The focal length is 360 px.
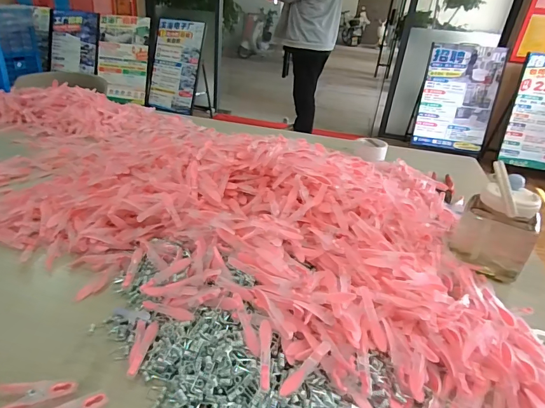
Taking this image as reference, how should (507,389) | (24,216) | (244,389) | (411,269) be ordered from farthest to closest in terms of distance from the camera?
(24,216), (411,269), (507,389), (244,389)

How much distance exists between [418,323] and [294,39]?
2380 mm

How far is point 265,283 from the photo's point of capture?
481mm

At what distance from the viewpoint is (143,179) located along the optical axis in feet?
2.090

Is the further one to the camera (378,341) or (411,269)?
(411,269)

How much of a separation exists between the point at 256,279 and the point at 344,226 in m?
0.181

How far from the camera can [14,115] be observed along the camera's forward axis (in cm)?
101.3

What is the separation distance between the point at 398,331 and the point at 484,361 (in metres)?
0.098

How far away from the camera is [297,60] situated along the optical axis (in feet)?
8.335

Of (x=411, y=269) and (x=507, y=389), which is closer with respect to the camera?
(x=507, y=389)

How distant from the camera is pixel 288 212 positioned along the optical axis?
0.599m

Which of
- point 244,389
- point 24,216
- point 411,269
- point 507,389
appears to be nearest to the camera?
point 244,389

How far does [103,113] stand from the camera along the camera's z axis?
1.067 m

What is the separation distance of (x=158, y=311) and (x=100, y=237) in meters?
0.187

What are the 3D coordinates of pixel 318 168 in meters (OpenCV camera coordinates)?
(0.080, -0.064, 0.651)

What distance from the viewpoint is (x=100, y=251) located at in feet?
1.835

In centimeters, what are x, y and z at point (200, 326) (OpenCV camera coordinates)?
(-8.9, 14.9, 43.9)

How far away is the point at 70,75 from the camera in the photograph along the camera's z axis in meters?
1.511

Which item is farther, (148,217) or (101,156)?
(101,156)

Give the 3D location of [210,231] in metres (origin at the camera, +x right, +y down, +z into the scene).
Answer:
(-0.095, 0.042, 0.542)

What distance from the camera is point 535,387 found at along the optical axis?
0.418 metres

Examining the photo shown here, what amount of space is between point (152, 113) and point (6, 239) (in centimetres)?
73.1

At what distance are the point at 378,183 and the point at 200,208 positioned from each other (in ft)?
1.073
